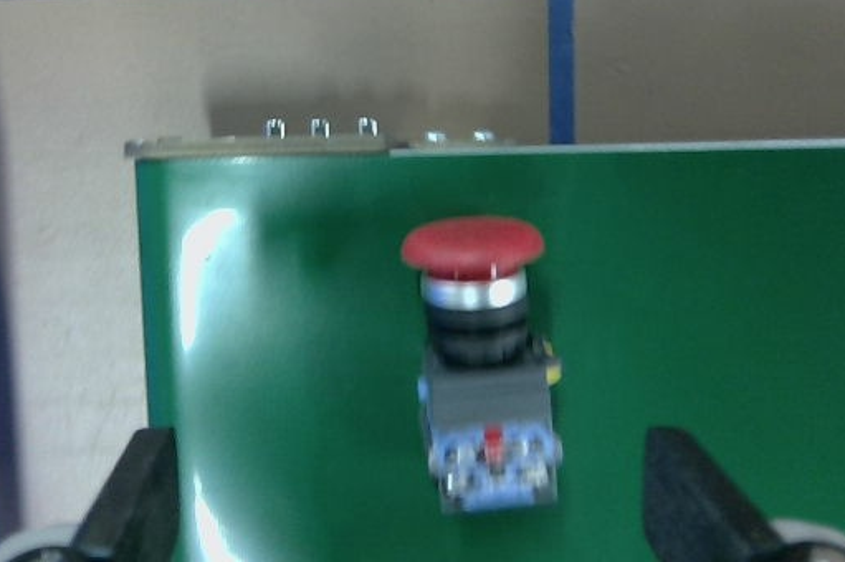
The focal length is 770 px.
Operator question: how far should I jog the arm left/right and up/down to center on the red-capped button at (x=458, y=248), in inches?

0.7 inches right and 1.0 inches up

From the tips of the fingers, how far forward along the approach axis is the red-capped button at (x=458, y=248), in inches?

2.8 inches

